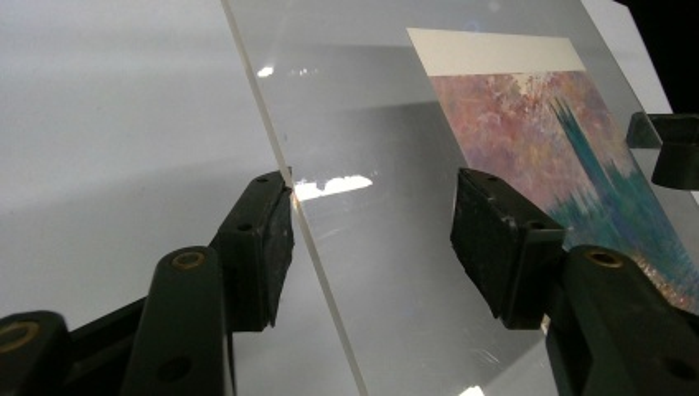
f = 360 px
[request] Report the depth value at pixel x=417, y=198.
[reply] 16.3 centimetres
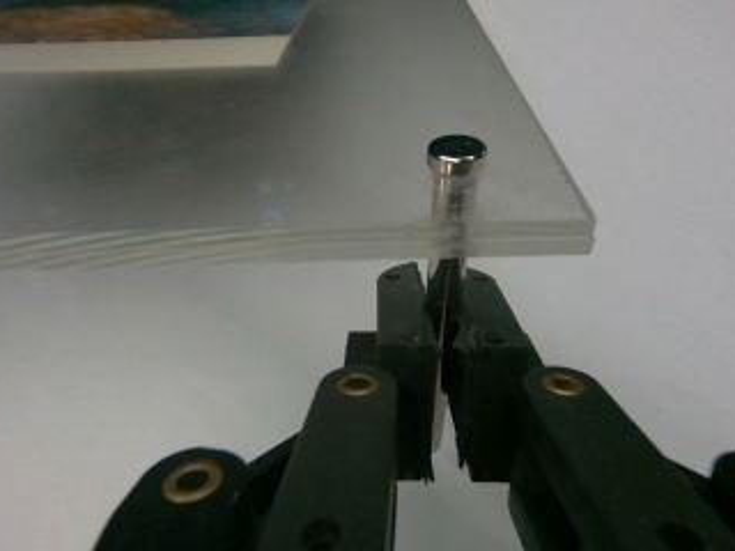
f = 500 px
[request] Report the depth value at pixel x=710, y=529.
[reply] 4.6 centimetres
